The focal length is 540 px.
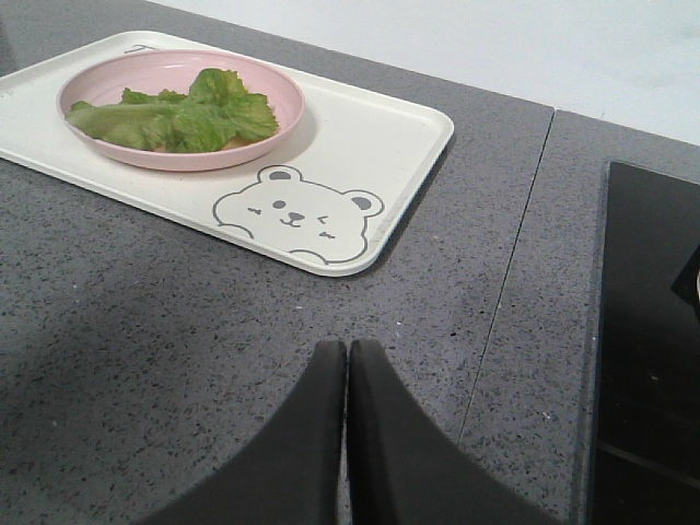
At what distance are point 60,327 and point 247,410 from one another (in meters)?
0.11

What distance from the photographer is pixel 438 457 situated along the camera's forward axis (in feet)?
0.24

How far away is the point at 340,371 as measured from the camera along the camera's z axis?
101mm

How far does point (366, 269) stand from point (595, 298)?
0.15 meters

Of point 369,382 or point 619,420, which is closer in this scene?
point 369,382

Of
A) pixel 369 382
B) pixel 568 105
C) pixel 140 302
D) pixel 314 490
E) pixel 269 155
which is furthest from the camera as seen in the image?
pixel 568 105

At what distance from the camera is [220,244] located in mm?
359

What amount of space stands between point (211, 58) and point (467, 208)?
300mm

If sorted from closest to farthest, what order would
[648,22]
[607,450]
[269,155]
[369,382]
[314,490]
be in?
1. [314,490]
2. [369,382]
3. [607,450]
4. [269,155]
5. [648,22]

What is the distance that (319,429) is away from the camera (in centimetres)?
8.1

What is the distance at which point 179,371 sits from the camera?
10.74 inches

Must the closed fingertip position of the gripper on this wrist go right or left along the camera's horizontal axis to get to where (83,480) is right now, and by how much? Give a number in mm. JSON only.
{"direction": "left", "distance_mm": 108}

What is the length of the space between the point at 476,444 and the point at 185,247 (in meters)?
0.21

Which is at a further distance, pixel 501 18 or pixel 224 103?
pixel 501 18

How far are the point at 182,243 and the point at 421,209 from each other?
7.08 inches

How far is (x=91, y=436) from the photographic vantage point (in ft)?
0.78

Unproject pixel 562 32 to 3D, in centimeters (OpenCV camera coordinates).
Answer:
(22.4, -22.2, 57.8)

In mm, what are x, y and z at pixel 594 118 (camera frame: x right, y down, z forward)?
(273, -139, 614)

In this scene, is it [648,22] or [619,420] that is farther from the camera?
[648,22]

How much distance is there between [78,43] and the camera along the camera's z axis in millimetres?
604

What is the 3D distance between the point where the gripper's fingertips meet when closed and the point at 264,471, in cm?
5.2

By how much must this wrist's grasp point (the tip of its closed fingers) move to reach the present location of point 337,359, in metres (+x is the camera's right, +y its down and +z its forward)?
(-0.003, -0.007, -0.015)

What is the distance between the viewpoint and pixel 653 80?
57.2 cm

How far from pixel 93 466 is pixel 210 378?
0.206 feet

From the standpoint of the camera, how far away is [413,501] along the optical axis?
0.06 m

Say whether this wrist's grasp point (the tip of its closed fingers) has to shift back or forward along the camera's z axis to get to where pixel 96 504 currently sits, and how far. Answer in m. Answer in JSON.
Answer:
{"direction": "forward", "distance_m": 0.095}

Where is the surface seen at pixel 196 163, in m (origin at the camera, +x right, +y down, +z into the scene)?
(-0.113, -0.059, 0.403)
